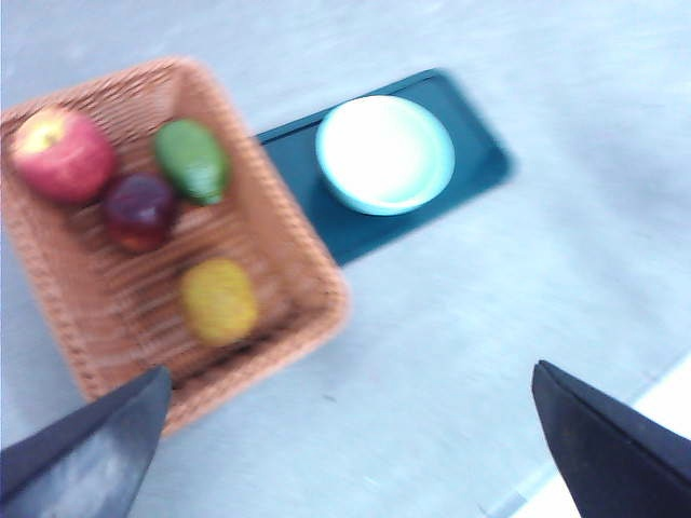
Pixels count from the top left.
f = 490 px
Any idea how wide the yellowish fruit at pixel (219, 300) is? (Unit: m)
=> about 0.055 m
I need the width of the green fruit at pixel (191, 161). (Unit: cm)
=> about 5.2 cm
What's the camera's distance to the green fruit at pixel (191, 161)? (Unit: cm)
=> about 40.7 cm
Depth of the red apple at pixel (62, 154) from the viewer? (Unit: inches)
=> about 14.7 in
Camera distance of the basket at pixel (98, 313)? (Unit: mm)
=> about 386 mm
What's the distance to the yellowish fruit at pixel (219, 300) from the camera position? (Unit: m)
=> about 0.373 m
